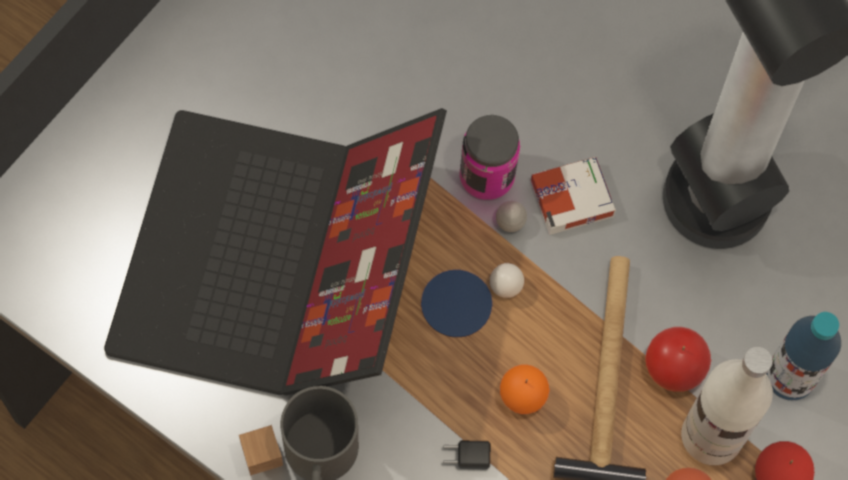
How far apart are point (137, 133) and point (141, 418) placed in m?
0.384

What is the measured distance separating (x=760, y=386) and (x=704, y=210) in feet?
1.004

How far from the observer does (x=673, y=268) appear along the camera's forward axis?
7.908ft

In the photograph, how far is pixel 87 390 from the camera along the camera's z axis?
311.6 cm

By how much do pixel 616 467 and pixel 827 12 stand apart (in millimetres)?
654

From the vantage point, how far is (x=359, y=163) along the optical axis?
239.9cm

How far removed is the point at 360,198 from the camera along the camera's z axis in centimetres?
235.8

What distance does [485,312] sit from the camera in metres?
2.377

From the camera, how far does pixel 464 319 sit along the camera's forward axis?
2373mm

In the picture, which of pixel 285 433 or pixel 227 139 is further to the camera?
pixel 227 139

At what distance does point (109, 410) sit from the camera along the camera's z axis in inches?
122.21

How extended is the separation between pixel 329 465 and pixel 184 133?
1.643 feet

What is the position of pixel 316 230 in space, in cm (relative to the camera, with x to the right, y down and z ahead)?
(-13.6, -1.2, 240.5)

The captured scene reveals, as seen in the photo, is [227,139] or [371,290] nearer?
[371,290]

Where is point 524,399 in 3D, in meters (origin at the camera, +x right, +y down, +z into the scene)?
(0.121, 0.193, 2.289)

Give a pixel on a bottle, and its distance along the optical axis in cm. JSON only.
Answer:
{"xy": [805, 356], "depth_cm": 221.3}

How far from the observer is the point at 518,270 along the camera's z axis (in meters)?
2.365

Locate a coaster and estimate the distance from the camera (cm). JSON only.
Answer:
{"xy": [456, 303], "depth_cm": 238.1}
